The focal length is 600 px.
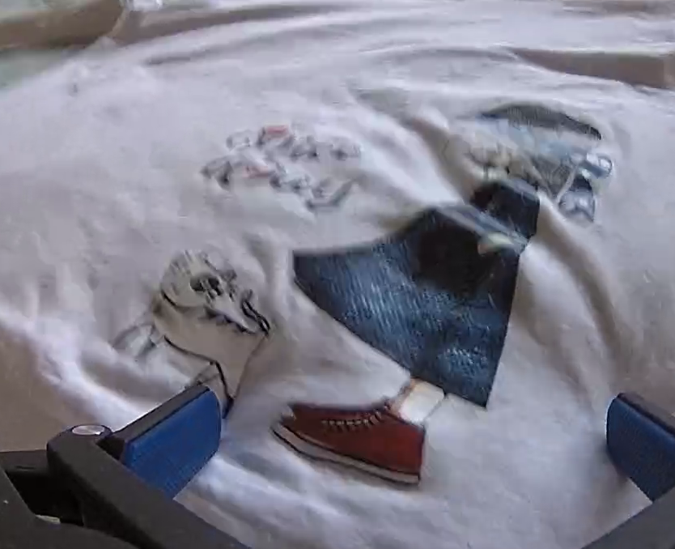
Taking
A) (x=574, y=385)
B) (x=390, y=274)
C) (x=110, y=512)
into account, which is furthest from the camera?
(x=390, y=274)

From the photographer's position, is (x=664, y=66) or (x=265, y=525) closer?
(x=265, y=525)

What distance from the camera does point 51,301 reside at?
224 mm

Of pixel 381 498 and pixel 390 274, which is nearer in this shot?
pixel 381 498

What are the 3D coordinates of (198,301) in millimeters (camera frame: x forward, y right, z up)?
(211, -50, -10)

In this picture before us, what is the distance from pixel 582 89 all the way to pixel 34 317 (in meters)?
0.298

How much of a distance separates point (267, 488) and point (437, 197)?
136 millimetres

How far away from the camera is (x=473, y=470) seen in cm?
14.6

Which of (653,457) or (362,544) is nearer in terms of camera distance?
(653,457)

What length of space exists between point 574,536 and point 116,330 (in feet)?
0.532

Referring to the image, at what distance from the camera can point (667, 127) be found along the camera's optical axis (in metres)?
0.263

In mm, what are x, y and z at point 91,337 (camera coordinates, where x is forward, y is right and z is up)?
(205, -89, -23)

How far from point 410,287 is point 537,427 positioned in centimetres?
6.8

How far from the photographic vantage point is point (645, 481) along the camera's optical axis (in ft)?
0.342

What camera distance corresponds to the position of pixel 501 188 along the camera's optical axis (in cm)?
23.7

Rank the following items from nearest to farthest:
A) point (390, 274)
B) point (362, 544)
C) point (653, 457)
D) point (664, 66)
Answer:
point (653, 457)
point (362, 544)
point (390, 274)
point (664, 66)

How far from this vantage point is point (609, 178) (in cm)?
23.2

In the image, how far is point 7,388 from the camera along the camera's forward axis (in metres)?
0.193

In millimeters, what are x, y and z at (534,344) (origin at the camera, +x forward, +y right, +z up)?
(175, 59, -22)

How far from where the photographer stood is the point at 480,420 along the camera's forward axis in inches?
6.22

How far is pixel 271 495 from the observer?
0.150 m
